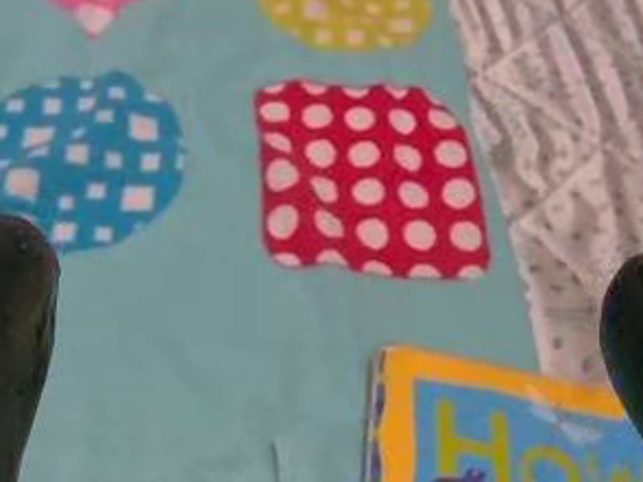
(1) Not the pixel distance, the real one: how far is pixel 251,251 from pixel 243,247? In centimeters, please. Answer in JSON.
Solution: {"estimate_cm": 0.5}
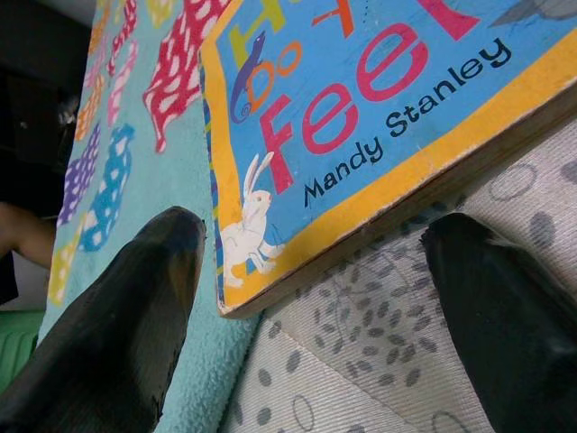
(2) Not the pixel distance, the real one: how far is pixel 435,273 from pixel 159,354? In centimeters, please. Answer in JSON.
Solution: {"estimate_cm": 7.0}
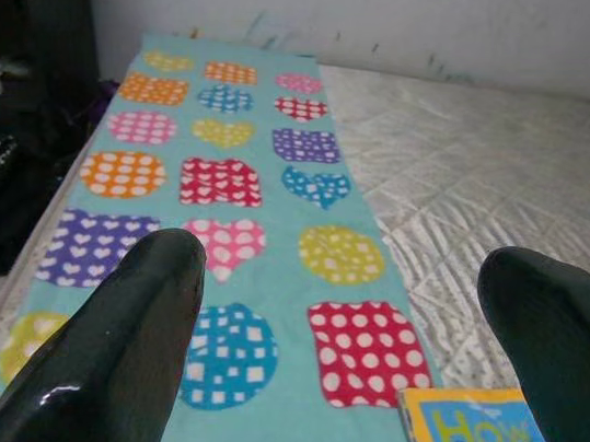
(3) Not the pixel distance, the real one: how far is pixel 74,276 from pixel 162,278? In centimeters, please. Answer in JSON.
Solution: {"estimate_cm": 52.6}
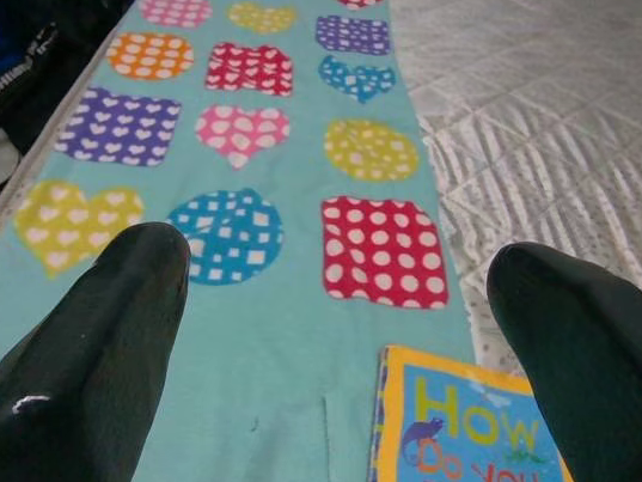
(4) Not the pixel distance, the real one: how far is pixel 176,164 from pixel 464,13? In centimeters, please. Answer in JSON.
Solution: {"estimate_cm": 73.9}
